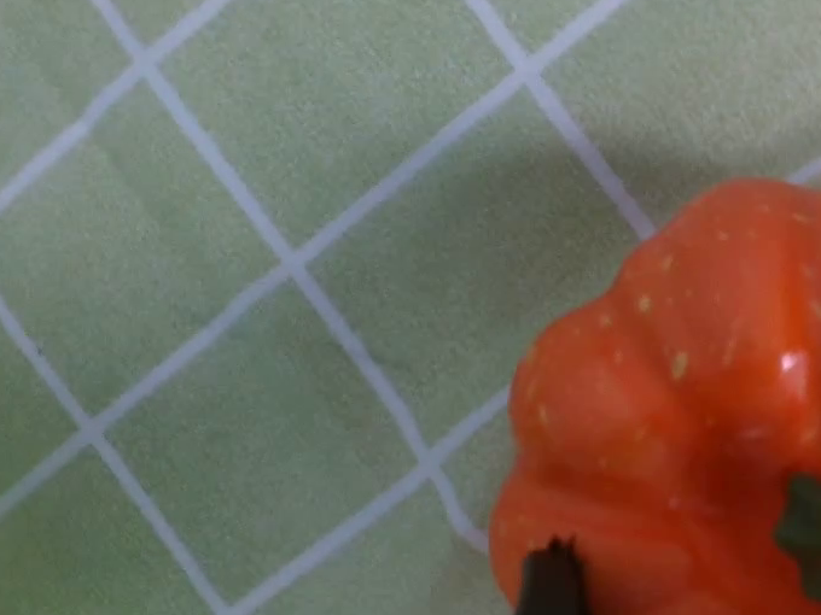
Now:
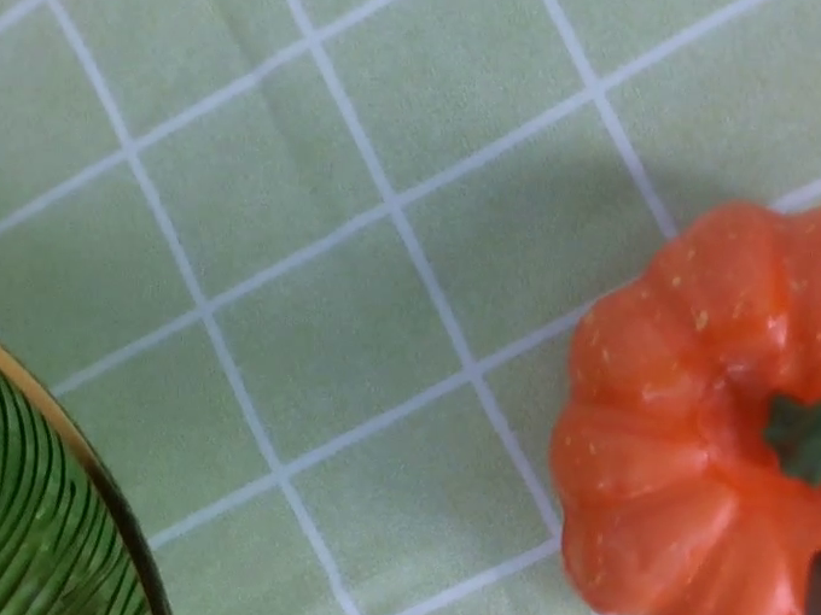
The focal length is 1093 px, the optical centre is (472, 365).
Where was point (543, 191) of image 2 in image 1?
[483, 216]
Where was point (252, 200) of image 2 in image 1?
[117, 286]
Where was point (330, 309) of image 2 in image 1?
[242, 409]
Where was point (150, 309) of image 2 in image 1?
[24, 440]
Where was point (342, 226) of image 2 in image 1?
[235, 301]
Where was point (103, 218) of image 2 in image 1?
out of view
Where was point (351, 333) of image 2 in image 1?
[275, 435]
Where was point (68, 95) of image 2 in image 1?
out of view
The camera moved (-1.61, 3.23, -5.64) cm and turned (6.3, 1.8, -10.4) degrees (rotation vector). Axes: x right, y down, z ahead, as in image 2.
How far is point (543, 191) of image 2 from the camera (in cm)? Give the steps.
Same point in image 1: (483, 216)
Lens distortion: small
Without the rotation = (483, 216) rotated by (-6.3, -1.8, 10.4) degrees = (465, 338)
Shift in y = 338 - 191 = 147 px
Pixels from centre = 338 - 365 = -27 px
Depth = (focal length * move down - pixels from centre * move ahead) / shift = (1093 * 3.23 - (-27) * (-5.64)) / 147 = (3530.39 - 152.28) / 147 = 3378.11 / 147 = 23.0 cm
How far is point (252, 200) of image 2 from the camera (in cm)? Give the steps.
Same point in image 1: (117, 286)
Lens distortion: small
Without the rotation = (117, 286) rotated by (-6.3, -1.8, 10.4) degrees = (90, 339)
Shift in x = 90 - 252 = -162 px
Pixels from centre = 90 - 472 = -382 px
Depth = (focal length * move right - pixels from centre * move ahead) / shift = (1093 * (-1.61) - (-382) * (-5.64)) / (-162) = (-1759.73 - 2154.48) / (-162) = -3914.21 / (-162) = 24.2 cm
